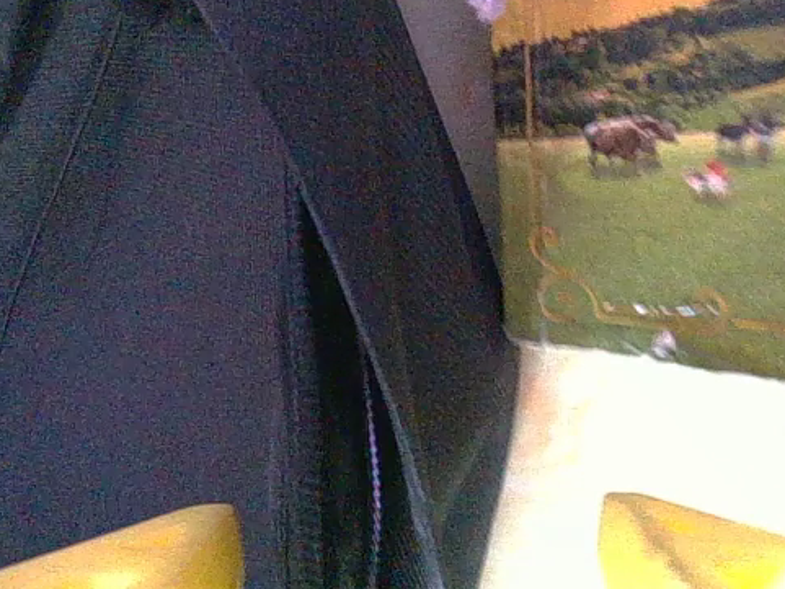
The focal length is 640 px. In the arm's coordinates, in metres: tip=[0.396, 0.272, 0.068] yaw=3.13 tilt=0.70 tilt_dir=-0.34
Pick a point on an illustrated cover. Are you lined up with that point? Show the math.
Illustrated cover: at (707, 49)
Spot straight below the gripper: (571, 410)
Offset right in the image ≈ 0.025 m
Offset up in the image ≈ 0.067 m
Image right, in the arm's axes = (cos(yaw), sin(yaw)) = (cos(3.13), sin(3.13)) = (-1.000, 0.012)
Image up, in the arm's axes = (-sin(yaw), cos(yaw)) = (-0.012, -1.000)
Move = offset right * image right + offset up * image up = 0.025 * (-1.000, 0.012) + 0.067 * (-0.012, -1.000) = (-0.026, -0.067) m
Goal = tip + move = (0.396, 0.272) + (-0.026, -0.067) = (0.370, 0.205) m
Length of the move = sqrt((-0.026)^2 + (-0.067)^2) = 0.072 m
Lined up (within 0.02 m)? 0.072 >= 0.02, so no
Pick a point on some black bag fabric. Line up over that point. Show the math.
Black bag fabric: at (190, 271)
Spot straight below the gripper: (571, 410)
Offset right in the image ≈ -0.121 m
Offset up in the image ≈ 0.018 m
Image right, in the arm's axes = (cos(yaw), sin(yaw)) = (cos(3.13), sin(3.13)) = (-1.000, 0.012)
Image up, in the arm's axes = (-sin(yaw), cos(yaw)) = (-0.012, -1.000)
Move = offset right * image right + offset up * image up = -0.121 * (-1.000, 0.012) + 0.018 * (-0.012, -1.000) = (0.121, -0.019) m
Goal = tip + move = (0.396, 0.272) + (0.121, -0.019) = (0.517, 0.253) m
Length of the move = sqrt(0.121^2 + (-0.019)^2) = 0.122 m
Lined up before moving (within 0.02 m)? 0.122 >= 0.02, so no
